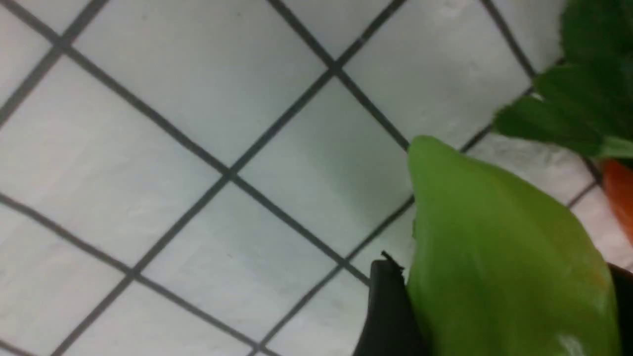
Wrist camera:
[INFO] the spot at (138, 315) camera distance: 134 millimetres
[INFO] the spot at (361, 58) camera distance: 117 millimetres
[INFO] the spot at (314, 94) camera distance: 118 millimetres
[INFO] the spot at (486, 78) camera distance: 128 millimetres
